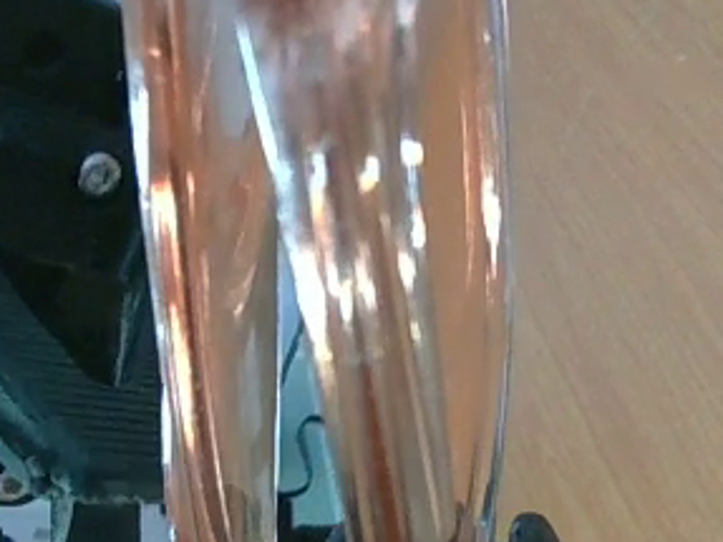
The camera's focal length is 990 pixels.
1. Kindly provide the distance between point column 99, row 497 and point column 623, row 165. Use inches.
The direct distance between point column 99, row 497 and point column 623, row 165 works out to 14.3in.
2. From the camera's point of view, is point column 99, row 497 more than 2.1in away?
Yep.
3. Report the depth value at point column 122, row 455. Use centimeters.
Seen from the camera, point column 122, row 455 lies at a depth of 10.9cm.
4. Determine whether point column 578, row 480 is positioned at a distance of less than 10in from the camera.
Nope.
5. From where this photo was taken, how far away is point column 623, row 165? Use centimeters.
Point column 623, row 165 sits 43.0cm from the camera.
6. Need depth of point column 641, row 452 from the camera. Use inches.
The z-distance from the camera to point column 641, row 452 is 15.7in.
